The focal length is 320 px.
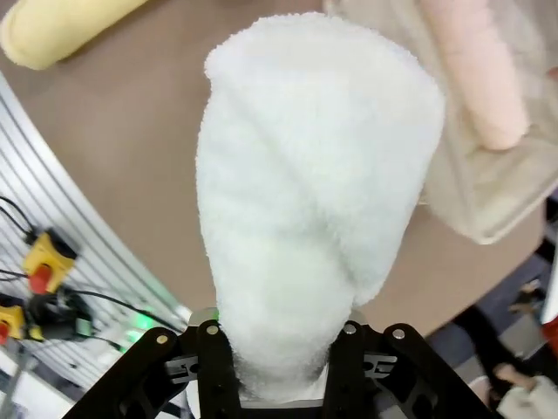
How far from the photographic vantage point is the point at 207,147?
0.09m

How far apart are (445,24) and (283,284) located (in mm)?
305

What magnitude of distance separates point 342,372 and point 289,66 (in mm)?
89

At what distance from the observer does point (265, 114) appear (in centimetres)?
7.9

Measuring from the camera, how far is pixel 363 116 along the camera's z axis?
77 millimetres

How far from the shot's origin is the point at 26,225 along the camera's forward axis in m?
0.44

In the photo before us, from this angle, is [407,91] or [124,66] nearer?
[407,91]

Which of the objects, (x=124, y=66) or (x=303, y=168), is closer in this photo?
(x=303, y=168)

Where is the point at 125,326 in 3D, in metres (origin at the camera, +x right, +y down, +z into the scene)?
(-0.300, 0.217, 0.546)

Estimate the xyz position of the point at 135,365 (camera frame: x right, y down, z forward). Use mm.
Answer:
(-47, 49, 89)

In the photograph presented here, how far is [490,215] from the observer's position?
0.943ft

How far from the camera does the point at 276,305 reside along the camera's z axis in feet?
0.31

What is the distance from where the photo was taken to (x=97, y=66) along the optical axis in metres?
0.25

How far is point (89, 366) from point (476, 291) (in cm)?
83.4

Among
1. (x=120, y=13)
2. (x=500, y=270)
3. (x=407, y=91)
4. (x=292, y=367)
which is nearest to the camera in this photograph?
(x=407, y=91)

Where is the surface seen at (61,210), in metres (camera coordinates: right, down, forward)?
(-0.361, -0.008, 0.444)

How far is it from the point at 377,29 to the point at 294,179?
0.20 m

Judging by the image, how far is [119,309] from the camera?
0.54 m

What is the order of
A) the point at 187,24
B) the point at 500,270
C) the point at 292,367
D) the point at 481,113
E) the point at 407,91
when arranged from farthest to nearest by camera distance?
the point at 500,270, the point at 481,113, the point at 187,24, the point at 292,367, the point at 407,91

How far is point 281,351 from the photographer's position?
0.327ft

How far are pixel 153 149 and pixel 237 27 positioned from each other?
145 millimetres

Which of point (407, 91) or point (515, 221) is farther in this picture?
point (515, 221)

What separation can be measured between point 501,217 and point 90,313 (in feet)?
2.25
